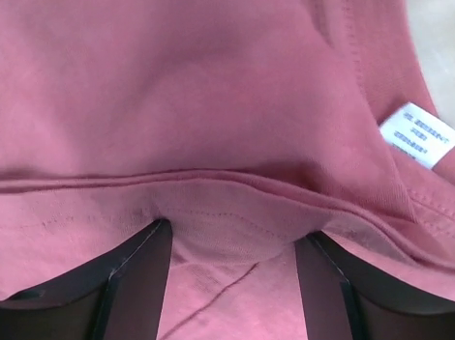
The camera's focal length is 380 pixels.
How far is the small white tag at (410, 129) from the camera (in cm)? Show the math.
Real size ≈ 2.4 cm
Edge pixels: (391, 117), (446, 152)
Size in the image = √((446 - 391)² + (152 - 117)²) = 65 px
Depth = focal length · real size / size in the image = 380 · 2.4 / 65 = 14.0 cm
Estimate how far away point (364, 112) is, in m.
0.135
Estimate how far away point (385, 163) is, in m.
0.138
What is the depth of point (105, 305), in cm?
7.8
